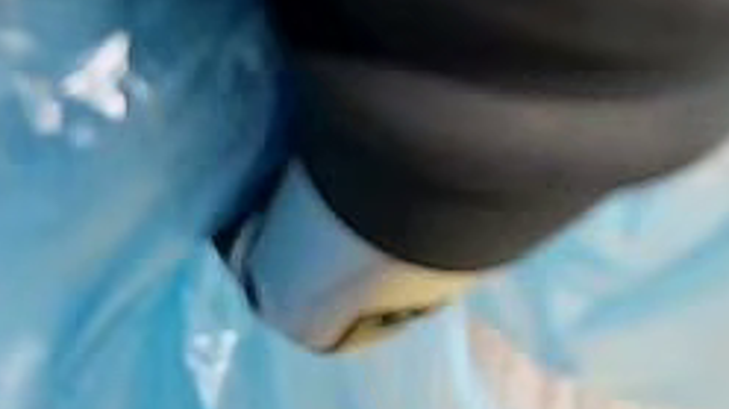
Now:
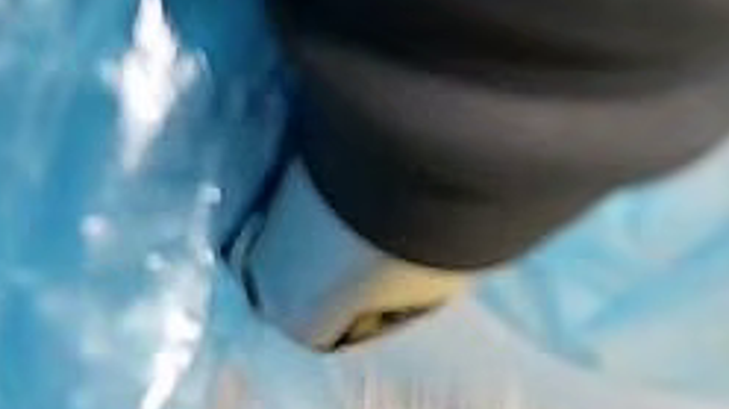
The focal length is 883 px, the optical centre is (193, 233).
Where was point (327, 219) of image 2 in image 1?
on the gripper
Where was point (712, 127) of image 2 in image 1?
on the gripper
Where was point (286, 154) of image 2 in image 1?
on the gripper
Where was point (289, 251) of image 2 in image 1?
on the gripper
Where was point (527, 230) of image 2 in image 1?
on the gripper
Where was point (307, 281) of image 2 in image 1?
on the gripper
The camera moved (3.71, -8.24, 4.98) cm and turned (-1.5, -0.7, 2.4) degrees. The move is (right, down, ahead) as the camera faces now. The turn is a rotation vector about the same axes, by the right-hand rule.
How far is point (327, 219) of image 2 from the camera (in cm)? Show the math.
Match in image 1: it moves with the camera, so can't triangulate
Depth ≈ 8.4 cm
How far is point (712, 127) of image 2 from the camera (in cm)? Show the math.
Match in image 1: it moves with the camera, so can't triangulate
Depth ≈ 6.5 cm
